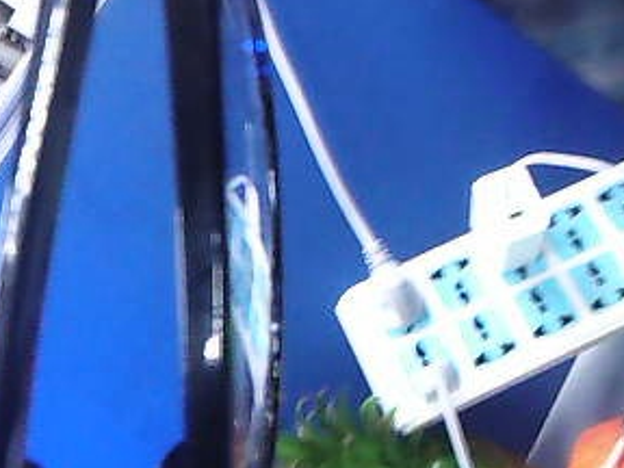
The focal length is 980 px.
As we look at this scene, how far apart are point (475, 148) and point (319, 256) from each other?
0.471 ft

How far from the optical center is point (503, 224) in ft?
2.00

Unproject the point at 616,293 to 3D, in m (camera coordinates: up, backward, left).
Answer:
(-0.039, -0.651, -0.200)

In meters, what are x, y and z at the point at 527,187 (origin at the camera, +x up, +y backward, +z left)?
(0.029, -0.604, -0.133)

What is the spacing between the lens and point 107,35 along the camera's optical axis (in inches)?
24.17

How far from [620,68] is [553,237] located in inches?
9.99

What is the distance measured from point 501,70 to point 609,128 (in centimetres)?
10.7

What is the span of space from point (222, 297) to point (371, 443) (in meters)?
0.56

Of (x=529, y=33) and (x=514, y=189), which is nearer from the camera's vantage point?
(x=529, y=33)

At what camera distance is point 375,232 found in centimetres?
69.4

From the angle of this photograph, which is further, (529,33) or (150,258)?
(150,258)

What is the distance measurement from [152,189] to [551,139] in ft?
1.00

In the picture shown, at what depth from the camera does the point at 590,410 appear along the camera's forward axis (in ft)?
2.42

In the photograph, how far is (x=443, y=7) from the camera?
2.271 feet

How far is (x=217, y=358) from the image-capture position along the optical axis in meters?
0.09

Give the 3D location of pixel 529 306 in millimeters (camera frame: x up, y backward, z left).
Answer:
(-47, -656, -144)

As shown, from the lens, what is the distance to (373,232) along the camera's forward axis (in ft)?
2.28

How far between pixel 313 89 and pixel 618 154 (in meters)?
0.26

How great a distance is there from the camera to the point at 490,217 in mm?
617

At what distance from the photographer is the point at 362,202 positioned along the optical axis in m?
0.69
